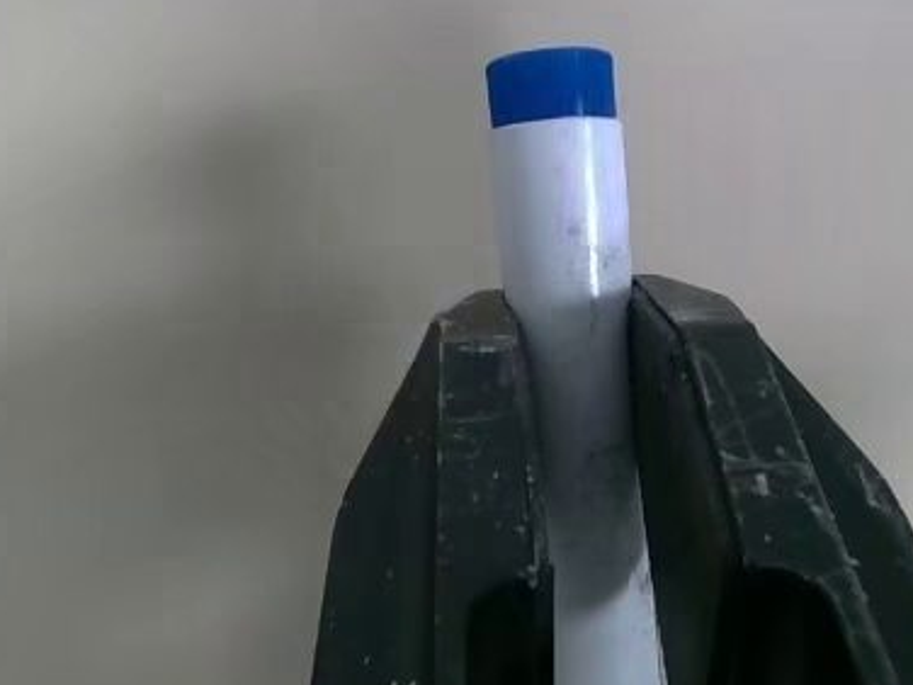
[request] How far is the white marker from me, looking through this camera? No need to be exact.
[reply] 4 inches
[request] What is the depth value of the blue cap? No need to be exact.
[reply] 4 inches
